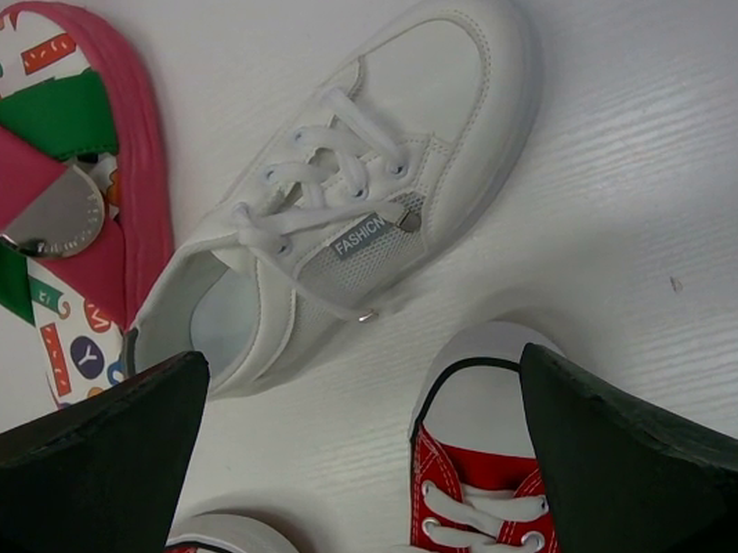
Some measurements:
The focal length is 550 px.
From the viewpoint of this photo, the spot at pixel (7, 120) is 28.1 cm away.
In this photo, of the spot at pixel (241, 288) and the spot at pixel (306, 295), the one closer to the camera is the spot at pixel (306, 295).
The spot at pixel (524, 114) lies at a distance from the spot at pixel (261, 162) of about 11.2 cm.
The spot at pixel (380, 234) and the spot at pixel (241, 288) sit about 9.0 cm from each other.
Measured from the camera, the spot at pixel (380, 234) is 23.4 cm away.
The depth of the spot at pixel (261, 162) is 23.0 cm.
